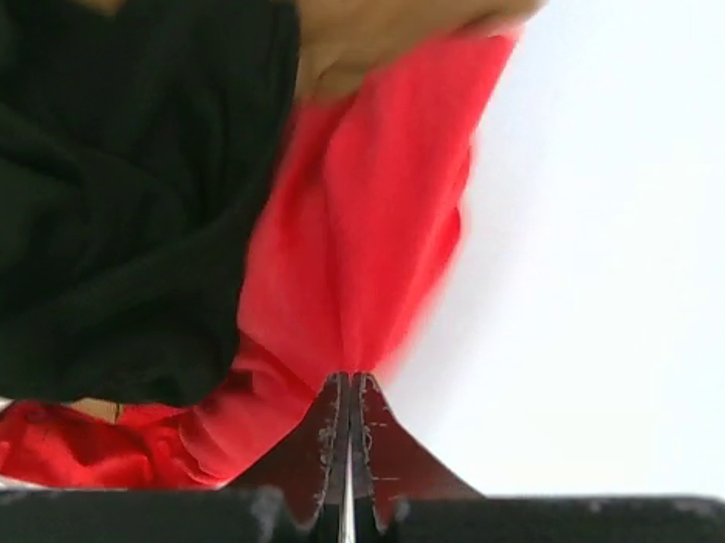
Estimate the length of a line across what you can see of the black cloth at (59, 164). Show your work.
Actual span ≈ 15.4 cm
Endpoints: (29, 398), (80, 7)
Apparent span = √((80 - 29)² + (398 - 7)²) = 394 px
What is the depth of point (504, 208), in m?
0.353
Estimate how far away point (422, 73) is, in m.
0.223
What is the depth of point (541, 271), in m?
0.348
